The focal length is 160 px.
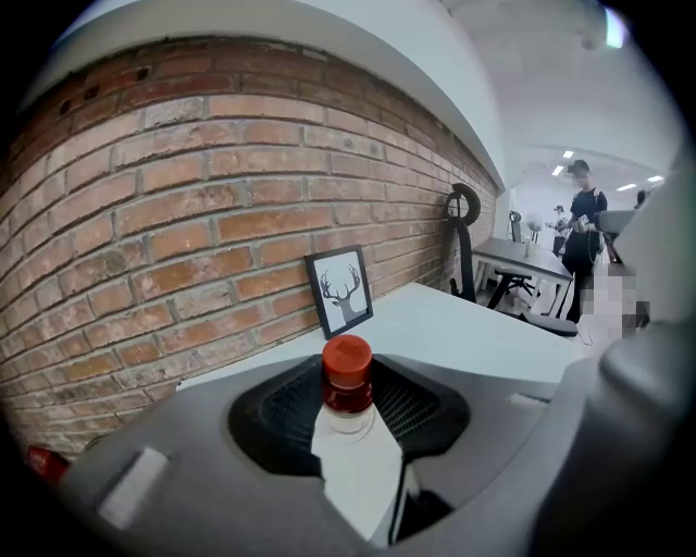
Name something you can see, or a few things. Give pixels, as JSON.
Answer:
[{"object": "bottle", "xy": [350, 429]}]

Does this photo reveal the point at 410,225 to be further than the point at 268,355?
Yes

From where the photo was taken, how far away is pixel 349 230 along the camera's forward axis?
0.40 m

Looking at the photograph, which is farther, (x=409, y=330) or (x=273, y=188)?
(x=409, y=330)

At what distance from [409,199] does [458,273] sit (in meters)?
0.85

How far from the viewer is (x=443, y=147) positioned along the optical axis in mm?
586

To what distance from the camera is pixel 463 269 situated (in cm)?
52.6

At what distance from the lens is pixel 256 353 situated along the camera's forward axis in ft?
1.09

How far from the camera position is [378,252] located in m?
0.49

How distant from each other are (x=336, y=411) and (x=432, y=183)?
30.54 inches

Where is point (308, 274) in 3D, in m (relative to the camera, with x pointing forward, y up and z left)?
(0.344, 0.004, 0.086)

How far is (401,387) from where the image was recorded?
68 mm

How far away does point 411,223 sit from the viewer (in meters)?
0.56

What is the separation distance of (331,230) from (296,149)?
0.620 ft

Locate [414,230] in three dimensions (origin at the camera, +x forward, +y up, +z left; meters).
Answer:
(0.579, 0.175, -0.249)

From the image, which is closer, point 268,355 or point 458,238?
point 268,355

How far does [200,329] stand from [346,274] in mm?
339

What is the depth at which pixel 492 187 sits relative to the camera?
1.42 m
